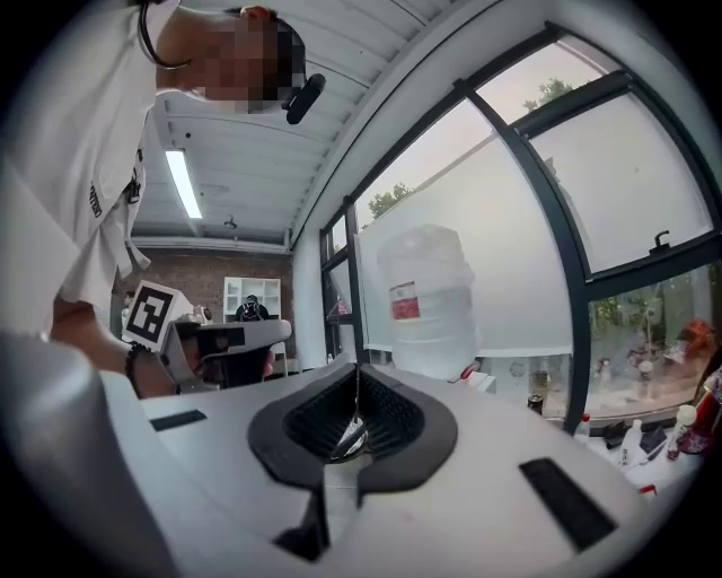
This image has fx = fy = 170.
Q: Guess how far the bottle seen at (429, 299) is from the lens. Answer in centimetres.
A: 42
Q: Quick sanity check: the spot at pixel (394, 264) more than 60 cm out from the camera? Return a boolean.
A: False
Q: What's the z-distance of the spot at pixel (456, 277) from the camera? Answer in centimetres.
A: 40
Q: i need the depth for the spot at pixel (216, 262)
Answer in centimetres.
A: 265
Q: Any idea how far the spot at pixel (239, 285) is from the spot at pixel (216, 262)? Answer in centimetres.
A: 75
Q: distance from camera to the spot at pixel (239, 285)? Answer in centimetres.
A: 263
Q: From the camera, how far is the spot at pixel (323, 264)? Answer in centimetres.
A: 265
